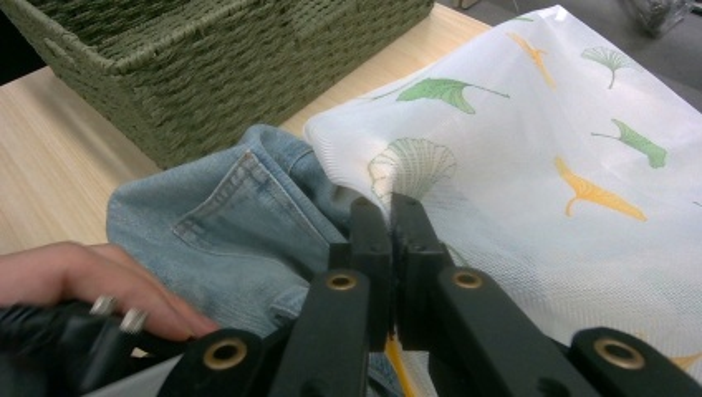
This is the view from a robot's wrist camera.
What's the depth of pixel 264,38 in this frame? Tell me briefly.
About 11.1 inches.
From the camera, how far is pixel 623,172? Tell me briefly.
9.8 inches or so.
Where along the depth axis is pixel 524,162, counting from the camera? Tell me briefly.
Approximately 9.0 inches.
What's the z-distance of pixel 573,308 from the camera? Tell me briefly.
Somewhere near 7.0 inches.
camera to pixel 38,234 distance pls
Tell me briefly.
Its depth is about 11.2 inches.
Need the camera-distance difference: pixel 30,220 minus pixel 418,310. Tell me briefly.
Roughly 8.4 inches farther from the camera.
